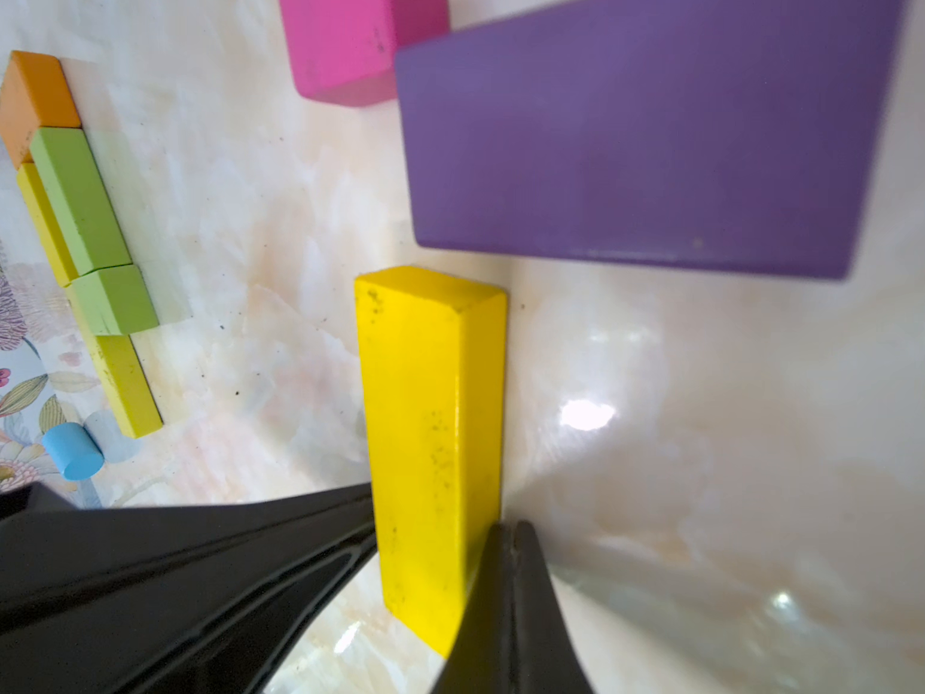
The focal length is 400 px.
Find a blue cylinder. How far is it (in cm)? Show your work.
Position in the image: (75, 452)
Endpoints: (56, 425), (90, 476)
Apparent size = sqrt((90 - 56)^2 + (476 - 425)^2) = 61 px
True size: about 6.0 cm
Depth = focal length * true size / apparent size = 400 * 6.0 / 61 = 39.3 cm
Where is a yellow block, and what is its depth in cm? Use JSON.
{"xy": [430, 317], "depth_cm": 7.2}
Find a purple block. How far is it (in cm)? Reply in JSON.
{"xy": [653, 123], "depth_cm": 4.6}
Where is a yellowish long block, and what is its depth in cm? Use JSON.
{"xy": [110, 350], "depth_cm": 23.0}
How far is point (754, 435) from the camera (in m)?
0.062
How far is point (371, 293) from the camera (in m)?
0.079
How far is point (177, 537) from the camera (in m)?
0.085
